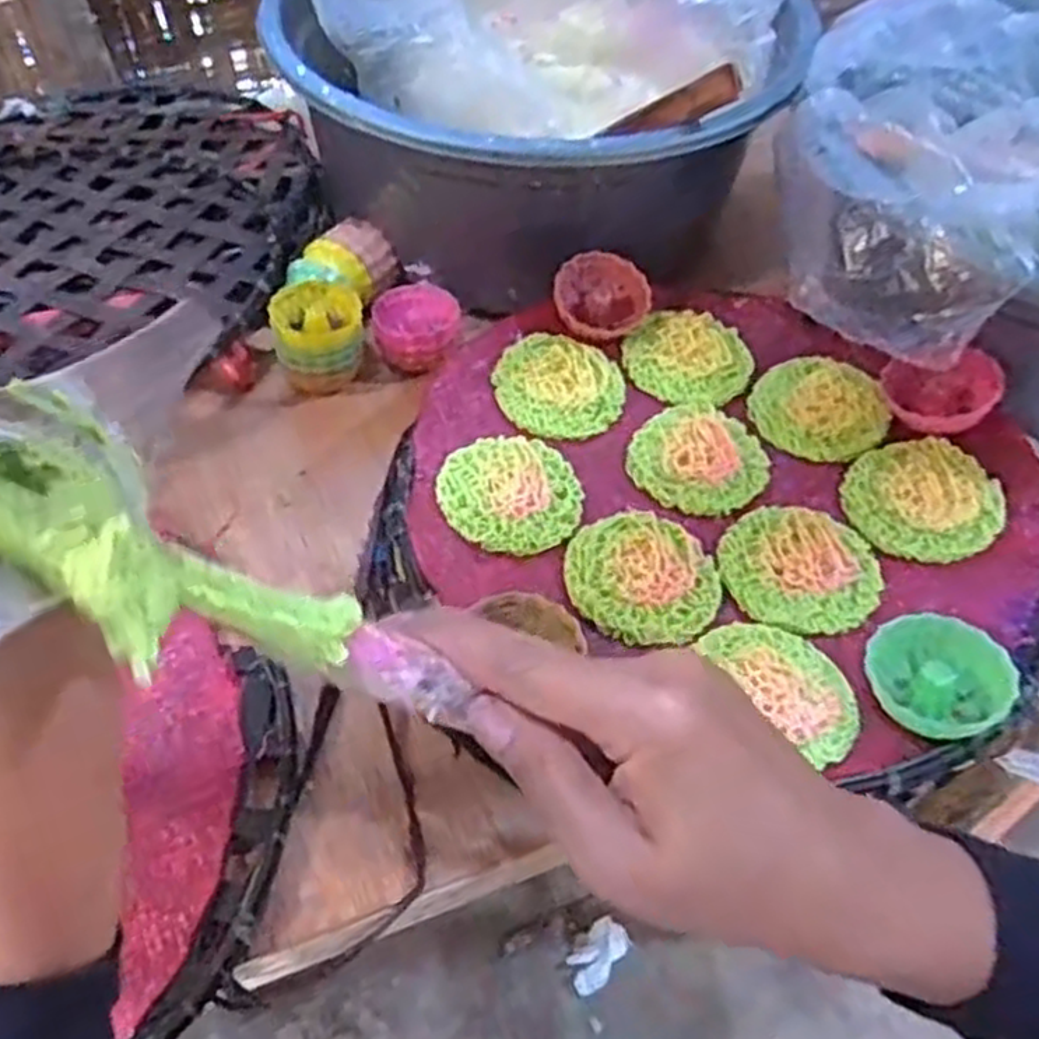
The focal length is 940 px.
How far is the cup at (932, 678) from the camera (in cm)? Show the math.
Endpoints: (865, 676), (1019, 676)
Physical size ≈ 7.3 cm
Size in the image = 1019 − 865 = 154 px
Distance = focal length × physical size ÷ size in the image = 940 × 7.3 ÷ 154 = 44.6 cm
